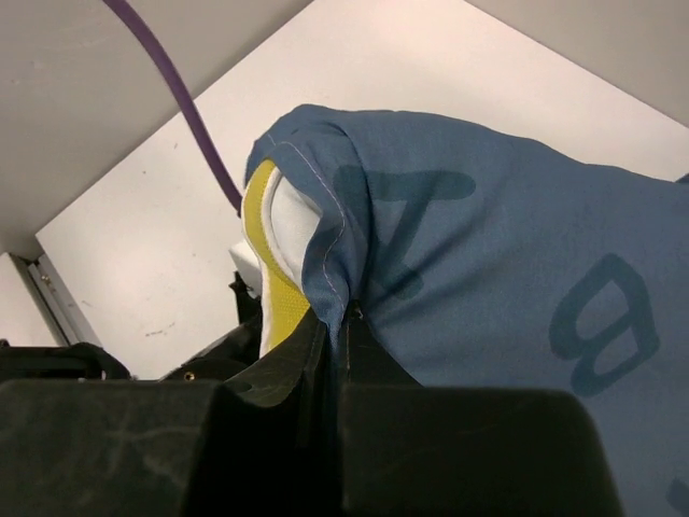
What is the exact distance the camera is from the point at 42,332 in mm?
550

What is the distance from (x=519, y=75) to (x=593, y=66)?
88mm

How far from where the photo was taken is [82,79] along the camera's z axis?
1.720ft

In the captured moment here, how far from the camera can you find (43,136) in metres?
0.538

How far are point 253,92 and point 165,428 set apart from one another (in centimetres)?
66.0

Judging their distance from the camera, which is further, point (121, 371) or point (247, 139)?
point (247, 139)

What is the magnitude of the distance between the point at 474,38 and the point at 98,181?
58.3 cm

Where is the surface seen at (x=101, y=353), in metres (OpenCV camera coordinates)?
(-0.129, 0.050, 0.218)

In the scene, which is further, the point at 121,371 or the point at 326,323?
the point at 121,371

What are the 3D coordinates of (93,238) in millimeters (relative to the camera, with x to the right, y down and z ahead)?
(-364, -27, 593)

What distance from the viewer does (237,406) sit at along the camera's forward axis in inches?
1.48

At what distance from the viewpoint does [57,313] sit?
0.568 meters

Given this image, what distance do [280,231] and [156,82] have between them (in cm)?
57.5

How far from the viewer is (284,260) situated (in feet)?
0.442

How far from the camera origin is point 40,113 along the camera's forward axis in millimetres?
518

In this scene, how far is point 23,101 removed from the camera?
1.633 ft

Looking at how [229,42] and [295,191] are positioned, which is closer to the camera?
[295,191]
